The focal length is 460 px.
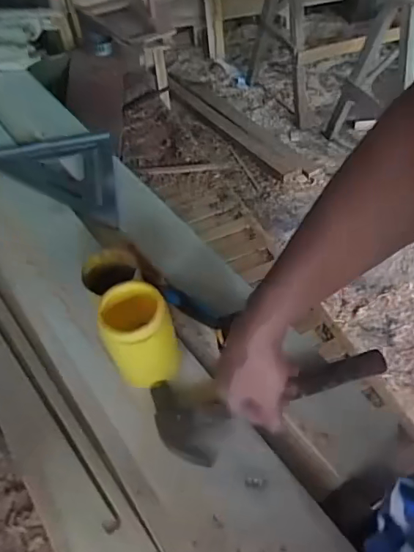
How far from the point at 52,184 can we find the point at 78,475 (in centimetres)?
59.1

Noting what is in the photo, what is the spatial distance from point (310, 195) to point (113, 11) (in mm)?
1210

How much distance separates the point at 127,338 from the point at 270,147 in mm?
1837

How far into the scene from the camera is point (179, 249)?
83.9 cm

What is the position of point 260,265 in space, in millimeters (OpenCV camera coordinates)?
(141, -28, 1210)

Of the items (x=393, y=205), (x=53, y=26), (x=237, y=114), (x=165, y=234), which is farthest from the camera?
(x=237, y=114)

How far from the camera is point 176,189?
1.377 m

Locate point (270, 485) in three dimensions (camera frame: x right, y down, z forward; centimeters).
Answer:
(8.1, 26.5, 57.0)

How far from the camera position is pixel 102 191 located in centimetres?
96.7

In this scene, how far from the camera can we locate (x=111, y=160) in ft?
3.315

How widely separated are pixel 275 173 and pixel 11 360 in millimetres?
1531

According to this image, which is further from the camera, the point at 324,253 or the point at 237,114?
the point at 237,114

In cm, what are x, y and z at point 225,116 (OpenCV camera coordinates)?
(9.6, -82.5, 241.8)

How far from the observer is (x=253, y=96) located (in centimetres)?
248.6

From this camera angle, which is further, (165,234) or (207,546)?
(165,234)

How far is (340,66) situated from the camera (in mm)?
2547

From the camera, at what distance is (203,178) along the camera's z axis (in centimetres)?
141.3

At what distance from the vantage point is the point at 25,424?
0.864 metres

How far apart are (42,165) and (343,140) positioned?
62.08 inches

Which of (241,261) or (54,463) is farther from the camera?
(241,261)

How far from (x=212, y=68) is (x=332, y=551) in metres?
2.626

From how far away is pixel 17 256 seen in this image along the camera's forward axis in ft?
2.922

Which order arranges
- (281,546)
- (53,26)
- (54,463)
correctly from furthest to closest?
(53,26) > (54,463) > (281,546)
